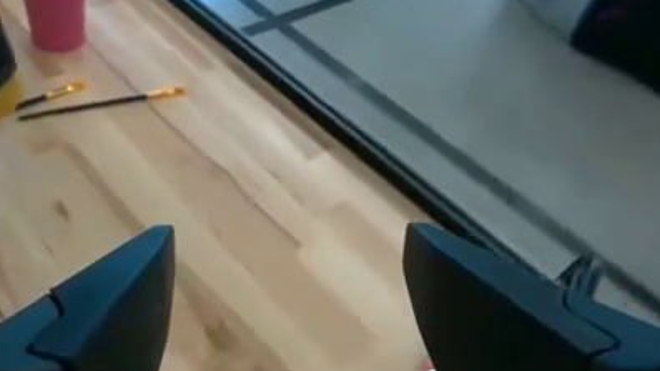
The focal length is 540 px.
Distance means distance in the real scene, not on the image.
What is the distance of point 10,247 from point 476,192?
5.274ft

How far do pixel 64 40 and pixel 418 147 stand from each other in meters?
1.483

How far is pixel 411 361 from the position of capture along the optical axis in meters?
0.439

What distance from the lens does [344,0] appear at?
2.464 m

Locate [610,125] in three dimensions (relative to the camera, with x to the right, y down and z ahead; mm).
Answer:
(1082, -238, 2269)

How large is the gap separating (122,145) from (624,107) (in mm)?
2357

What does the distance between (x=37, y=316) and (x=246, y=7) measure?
2334 millimetres

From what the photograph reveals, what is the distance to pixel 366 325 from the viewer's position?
0.450 meters

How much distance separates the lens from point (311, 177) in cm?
54.2

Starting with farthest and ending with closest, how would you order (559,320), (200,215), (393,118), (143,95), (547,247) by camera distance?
1. (393,118)
2. (547,247)
3. (143,95)
4. (200,215)
5. (559,320)

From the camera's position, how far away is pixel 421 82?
2.182 m

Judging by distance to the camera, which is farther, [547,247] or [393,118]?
[393,118]

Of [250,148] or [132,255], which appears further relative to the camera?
[250,148]

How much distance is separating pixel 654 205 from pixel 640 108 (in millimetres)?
578

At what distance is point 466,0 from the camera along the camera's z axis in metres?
2.710

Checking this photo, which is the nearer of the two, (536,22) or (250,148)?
(250,148)

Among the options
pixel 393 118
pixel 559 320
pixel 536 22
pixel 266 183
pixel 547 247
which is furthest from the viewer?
pixel 536 22

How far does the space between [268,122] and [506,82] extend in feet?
6.358

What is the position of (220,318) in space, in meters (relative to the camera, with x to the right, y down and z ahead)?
(-0.086, 0.103, 0.419)

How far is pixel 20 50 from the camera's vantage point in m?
0.554

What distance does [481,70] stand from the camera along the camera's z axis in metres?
2.334

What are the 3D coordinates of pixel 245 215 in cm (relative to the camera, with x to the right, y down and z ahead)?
(-7.8, 2.7, 49.0)

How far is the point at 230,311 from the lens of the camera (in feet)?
1.395
